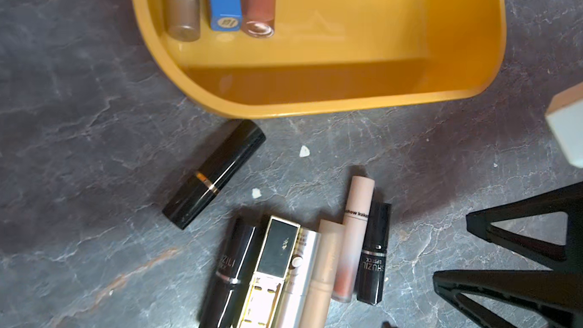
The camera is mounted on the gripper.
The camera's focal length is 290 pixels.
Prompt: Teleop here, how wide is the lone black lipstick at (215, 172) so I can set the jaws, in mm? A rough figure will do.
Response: 19

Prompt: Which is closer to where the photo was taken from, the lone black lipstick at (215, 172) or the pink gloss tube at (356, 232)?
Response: lone black lipstick

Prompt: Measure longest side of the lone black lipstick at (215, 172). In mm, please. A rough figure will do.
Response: 79

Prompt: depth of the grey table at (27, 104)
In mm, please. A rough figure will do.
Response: 164

